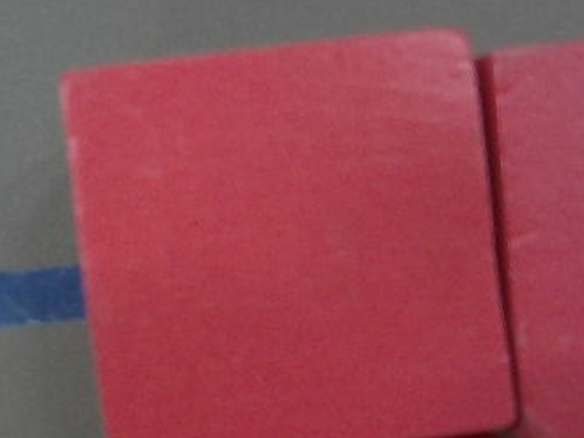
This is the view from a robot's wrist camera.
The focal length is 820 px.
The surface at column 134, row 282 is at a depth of 10.0 cm.
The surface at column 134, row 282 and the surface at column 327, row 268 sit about 2.4 cm from each other.
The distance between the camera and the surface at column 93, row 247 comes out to 10.0 cm.
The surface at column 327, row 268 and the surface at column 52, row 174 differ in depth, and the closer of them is the surface at column 327, row 268.
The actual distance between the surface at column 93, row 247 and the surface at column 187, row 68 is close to 2.5 cm.
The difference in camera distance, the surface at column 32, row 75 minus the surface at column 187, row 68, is 4.5 cm.
